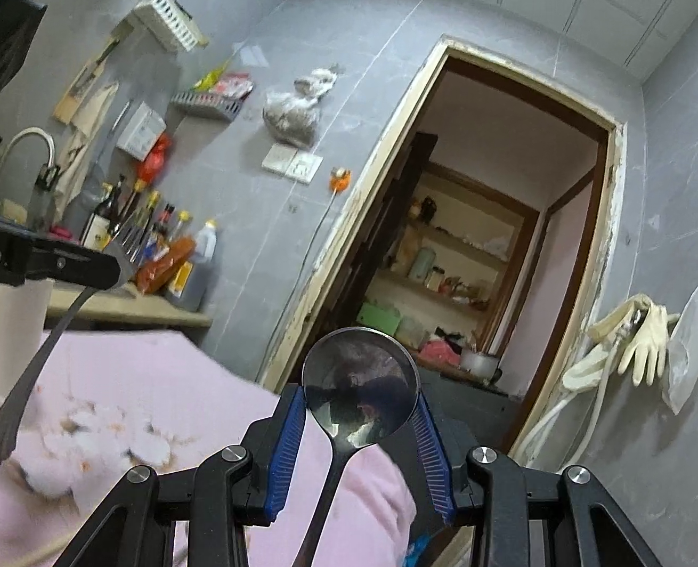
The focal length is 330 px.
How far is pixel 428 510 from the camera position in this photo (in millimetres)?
1020

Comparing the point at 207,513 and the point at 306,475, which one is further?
the point at 306,475

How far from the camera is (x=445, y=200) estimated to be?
2.183 meters

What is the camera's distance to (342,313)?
1.627 m

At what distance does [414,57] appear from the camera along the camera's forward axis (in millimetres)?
918

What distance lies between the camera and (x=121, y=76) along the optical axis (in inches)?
26.25

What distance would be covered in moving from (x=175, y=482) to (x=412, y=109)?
104.6cm

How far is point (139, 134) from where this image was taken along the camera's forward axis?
80.5cm

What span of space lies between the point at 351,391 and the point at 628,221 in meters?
1.089

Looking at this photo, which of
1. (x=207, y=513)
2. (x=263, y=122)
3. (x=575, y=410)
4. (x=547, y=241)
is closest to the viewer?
(x=207, y=513)

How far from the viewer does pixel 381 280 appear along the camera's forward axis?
215.4 centimetres

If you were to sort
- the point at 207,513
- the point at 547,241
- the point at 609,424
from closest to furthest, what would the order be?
the point at 207,513 → the point at 609,424 → the point at 547,241

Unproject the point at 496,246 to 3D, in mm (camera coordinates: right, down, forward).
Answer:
(987, -257, 2044)

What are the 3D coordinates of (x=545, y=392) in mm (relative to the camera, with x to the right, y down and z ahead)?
(536, 288, 741)

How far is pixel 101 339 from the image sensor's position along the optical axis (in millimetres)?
376

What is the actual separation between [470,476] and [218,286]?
2.973 ft

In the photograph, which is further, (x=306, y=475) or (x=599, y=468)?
(x=599, y=468)

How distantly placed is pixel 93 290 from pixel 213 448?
23.7 cm

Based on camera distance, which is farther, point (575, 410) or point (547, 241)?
point (547, 241)

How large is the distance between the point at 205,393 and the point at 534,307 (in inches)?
64.64

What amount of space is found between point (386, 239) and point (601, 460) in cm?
146.1

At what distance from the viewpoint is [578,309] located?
0.763 meters

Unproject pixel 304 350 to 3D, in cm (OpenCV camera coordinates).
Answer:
(-12.9, 19.2, 92.9)
